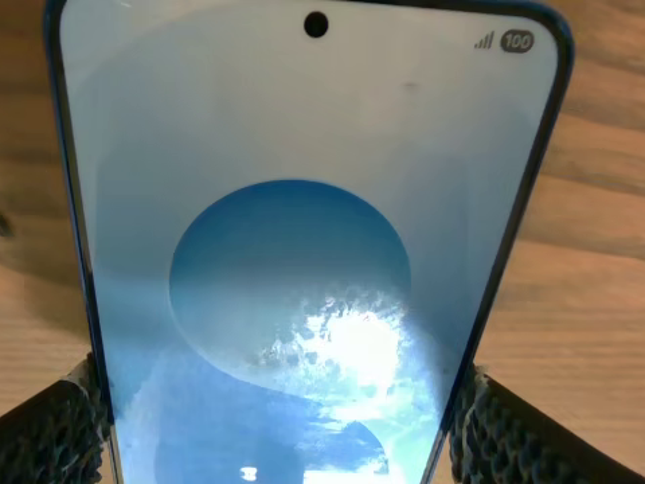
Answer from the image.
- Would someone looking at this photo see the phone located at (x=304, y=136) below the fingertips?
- No.
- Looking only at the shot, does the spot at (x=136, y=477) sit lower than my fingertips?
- Yes.
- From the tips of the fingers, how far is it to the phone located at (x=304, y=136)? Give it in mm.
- About 57 mm straight-line.
